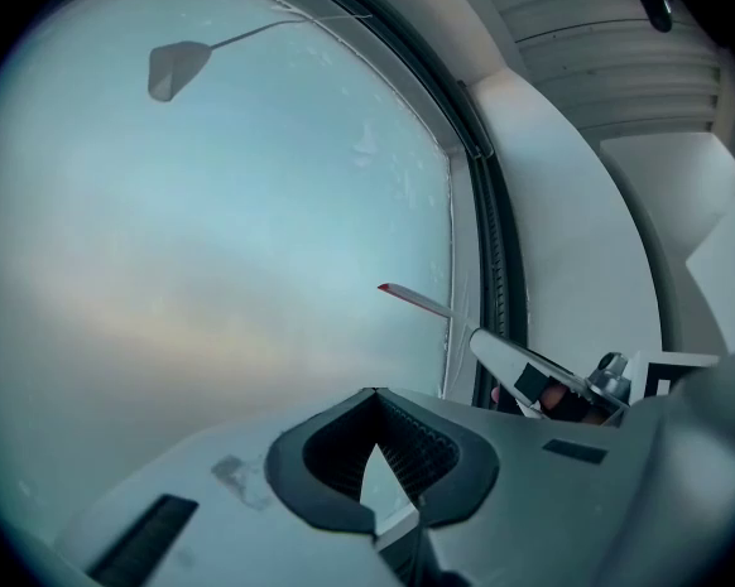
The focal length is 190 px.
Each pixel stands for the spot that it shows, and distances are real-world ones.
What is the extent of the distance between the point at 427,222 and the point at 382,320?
0.595ft

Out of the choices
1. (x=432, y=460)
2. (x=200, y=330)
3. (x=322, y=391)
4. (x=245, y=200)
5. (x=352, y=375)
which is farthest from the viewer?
(x=352, y=375)

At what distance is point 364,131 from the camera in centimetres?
20.1

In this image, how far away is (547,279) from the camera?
27.3 centimetres

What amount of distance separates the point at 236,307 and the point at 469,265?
0.330 metres

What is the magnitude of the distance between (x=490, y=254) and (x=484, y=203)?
0.378 ft

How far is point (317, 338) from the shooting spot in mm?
141

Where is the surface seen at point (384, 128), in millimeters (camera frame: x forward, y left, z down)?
(233, -24, -247)

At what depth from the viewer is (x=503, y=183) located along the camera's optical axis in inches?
13.29

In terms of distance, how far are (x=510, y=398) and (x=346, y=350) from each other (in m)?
0.157

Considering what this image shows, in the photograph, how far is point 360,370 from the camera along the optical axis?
0.166 meters

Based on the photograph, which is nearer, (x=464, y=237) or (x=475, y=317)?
(x=475, y=317)

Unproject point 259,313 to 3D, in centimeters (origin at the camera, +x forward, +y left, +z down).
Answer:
(11.4, 7.0, 1.3)

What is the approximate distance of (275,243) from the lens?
125 millimetres

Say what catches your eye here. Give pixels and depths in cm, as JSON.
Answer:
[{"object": "squeegee", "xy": [421, 302], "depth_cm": 24.4}]

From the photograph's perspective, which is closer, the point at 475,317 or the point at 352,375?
the point at 352,375

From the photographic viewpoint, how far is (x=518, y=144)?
1.212ft

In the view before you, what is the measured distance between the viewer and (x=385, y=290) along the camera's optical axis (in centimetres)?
19.9
